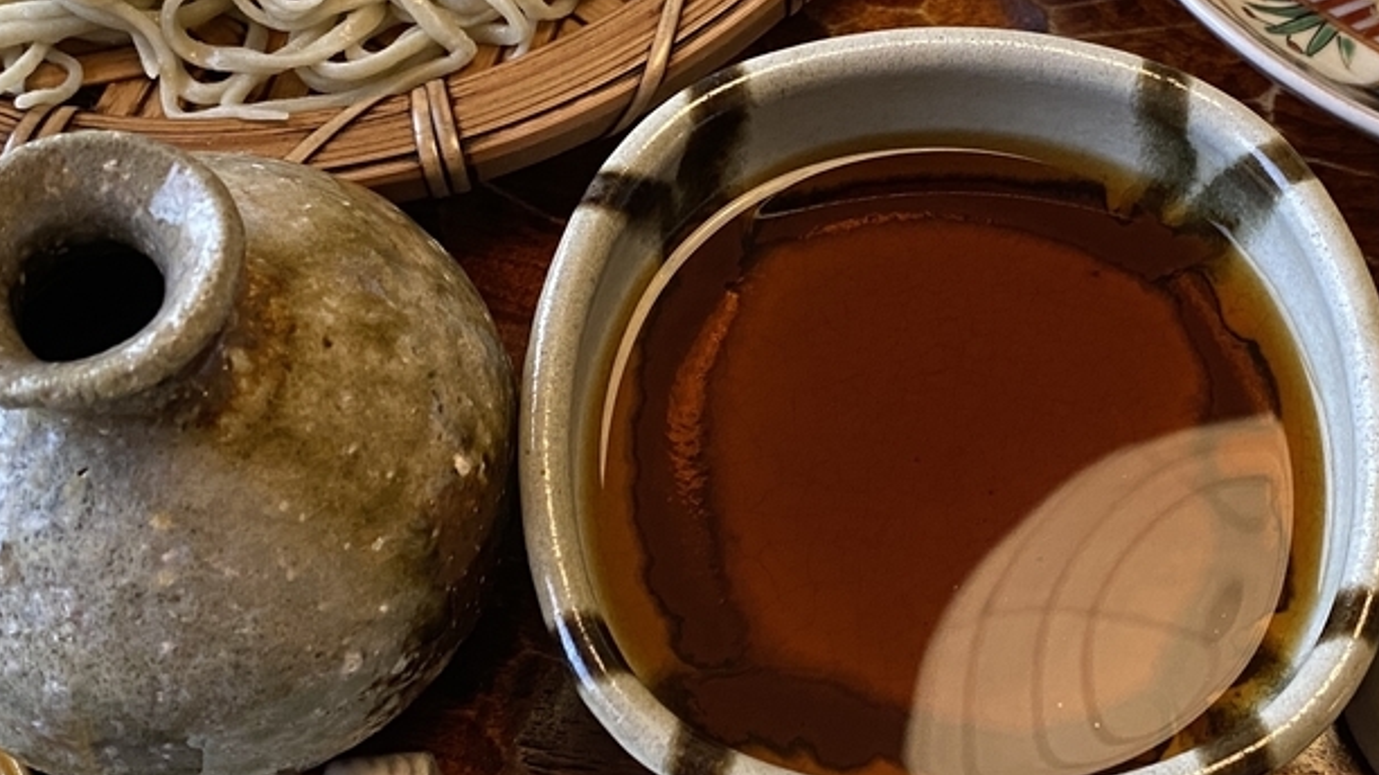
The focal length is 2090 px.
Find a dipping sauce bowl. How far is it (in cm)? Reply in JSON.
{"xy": [958, 442], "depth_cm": 24.6}
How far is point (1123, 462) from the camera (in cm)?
24.6
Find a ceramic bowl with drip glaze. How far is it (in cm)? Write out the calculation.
Location: (992, 613)
Edge pixels: (577, 208), (1364, 654)
Size in the image = sqrt((1364 - 577)^2 + (654 - 208)^2) = 905 px
Physical size ≈ 10.3 cm
Depth = focal length * physical size / size in the image = 2090 * 10.3 / 905 = 23.8 cm
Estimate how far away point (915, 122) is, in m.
0.259
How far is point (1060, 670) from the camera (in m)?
0.235
